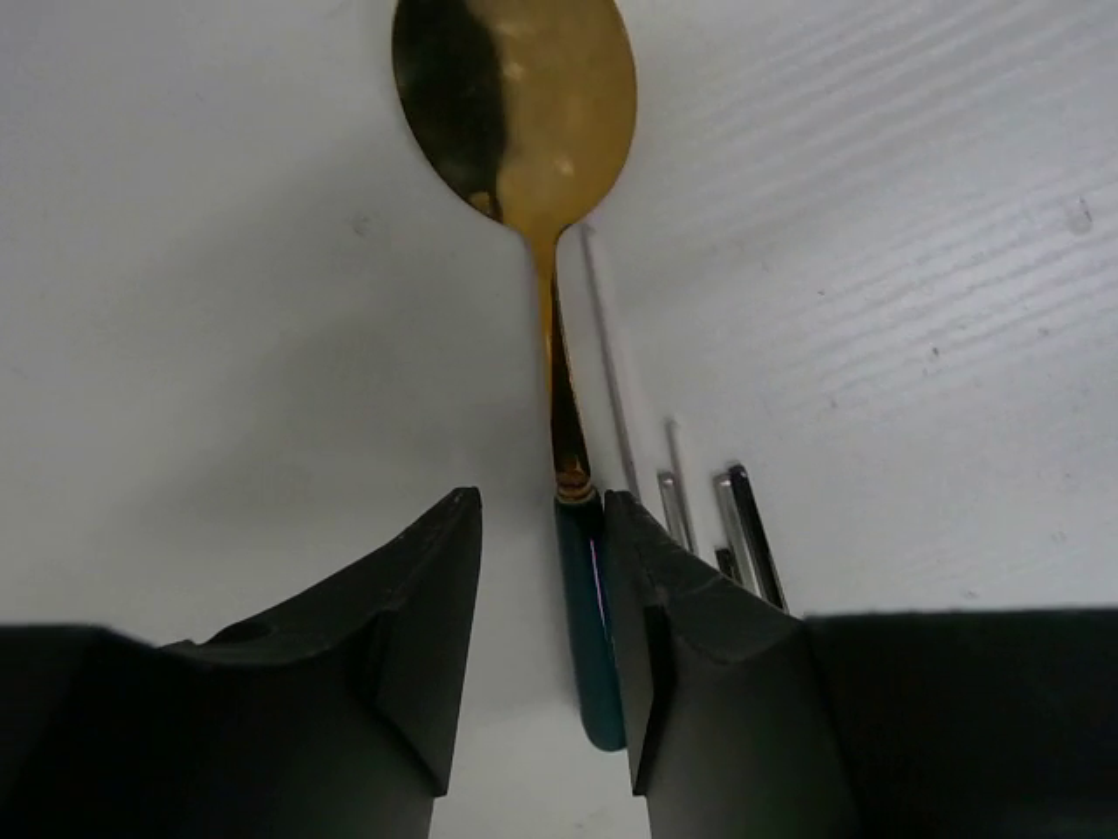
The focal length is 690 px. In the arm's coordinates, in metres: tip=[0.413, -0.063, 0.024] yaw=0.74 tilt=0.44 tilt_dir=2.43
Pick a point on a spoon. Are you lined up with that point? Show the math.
Spoon: pixel (517, 88)
Where the gripper would land: (540, 485)
Gap right in the picture ≈ 0.000 m
Gap up in the picture ≈ 0.081 m
Picture right, in the arm's axes = (cos(yaw), sin(yaw)) = (cos(0.74), sin(0.74)) = (0.738, 0.674)
Picture up, in the arm's axes = (-sin(yaw), cos(yaw)) = (-0.674, 0.738)
Move = gap right · picture right + gap up · picture up = 0.000 · (0.738, 0.674) + 0.081 · (-0.674, 0.738) = (-0.055, 0.060) m
Target = tip + move = (0.413, -0.063) + (-0.055, 0.060) = (0.358, -0.003) m
Length of the move = √((-0.055)² + 0.060²) = 0.081 m
Lined up (within 0.02 m)? 0.081 ≥ 0.02, so no
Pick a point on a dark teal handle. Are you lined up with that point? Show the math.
Dark teal handle: pixel (580, 523)
Where the gripper would land: (540, 485)
Gap right in the picture ≈ 0.010 m
Gap up in the picture ≈ -0.008 m
Picture right, in the arm's axes = (cos(yaw), sin(yaw)) = (cos(0.74), sin(0.74)) = (0.738, 0.674)
Picture up, in the arm's axes = (-sin(yaw), cos(yaw)) = (-0.674, 0.738)
Move = gap right · picture right + gap up · picture up = 0.010 · (0.738, 0.674) + (-0.008) · (-0.674, 0.738) = (0.013, 0.001) m
Target = tip + move = (0.413, -0.063) + (0.013, 0.001) = (0.426, -0.062) m
Length of the move = √(0.013² + 0.001²) = 0.013 m
Lined up (within 0.02 m)? 0.013 < 0.02, so yes
